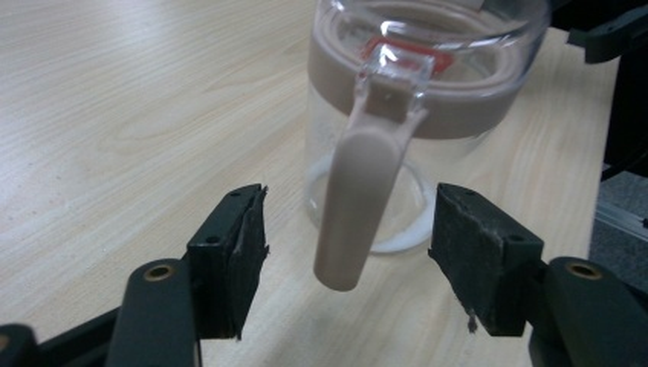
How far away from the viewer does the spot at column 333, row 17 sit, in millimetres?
Close to 126 millimetres.

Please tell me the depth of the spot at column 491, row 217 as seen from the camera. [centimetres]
7.9 centimetres from the camera.

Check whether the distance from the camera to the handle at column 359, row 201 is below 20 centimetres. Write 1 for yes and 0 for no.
1

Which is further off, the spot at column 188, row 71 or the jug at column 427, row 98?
I think the spot at column 188, row 71.

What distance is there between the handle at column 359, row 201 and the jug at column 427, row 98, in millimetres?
About 36 millimetres apart.

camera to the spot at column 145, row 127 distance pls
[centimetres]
Maybe 21.7 centimetres.

